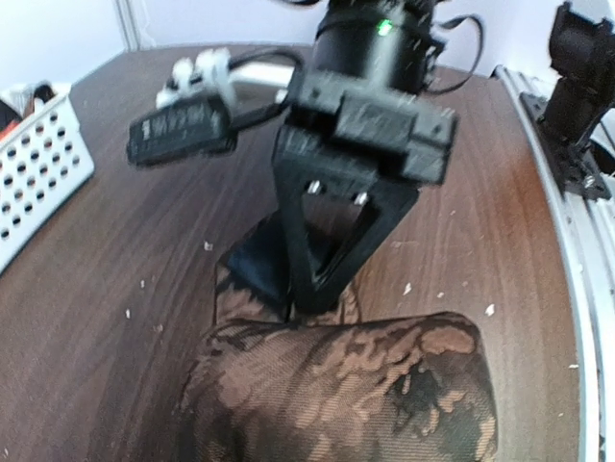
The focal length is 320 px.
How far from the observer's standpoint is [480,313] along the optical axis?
6.70 inches

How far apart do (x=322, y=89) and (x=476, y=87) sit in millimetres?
373

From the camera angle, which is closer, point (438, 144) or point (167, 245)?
point (438, 144)

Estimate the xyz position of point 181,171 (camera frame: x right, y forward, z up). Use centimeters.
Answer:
(-11.1, 24.8, 5.7)

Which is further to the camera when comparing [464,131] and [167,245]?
[464,131]

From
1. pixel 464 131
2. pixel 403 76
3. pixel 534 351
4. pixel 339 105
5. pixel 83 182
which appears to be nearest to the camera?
pixel 339 105

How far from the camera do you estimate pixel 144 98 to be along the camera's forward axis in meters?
0.348

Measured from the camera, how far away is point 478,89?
14.12 inches

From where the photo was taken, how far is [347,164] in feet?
0.416

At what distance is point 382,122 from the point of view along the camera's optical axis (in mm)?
106

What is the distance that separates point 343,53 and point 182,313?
0.158 metres

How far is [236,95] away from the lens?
0.440ft

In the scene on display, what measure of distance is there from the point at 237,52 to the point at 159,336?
441 millimetres

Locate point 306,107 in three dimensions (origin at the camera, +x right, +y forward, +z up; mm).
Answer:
(-3, 106, 46)

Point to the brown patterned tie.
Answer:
[336, 386]

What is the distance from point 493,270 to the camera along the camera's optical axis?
18.8cm

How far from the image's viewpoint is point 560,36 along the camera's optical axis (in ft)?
0.659

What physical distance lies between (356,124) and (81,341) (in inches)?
7.62
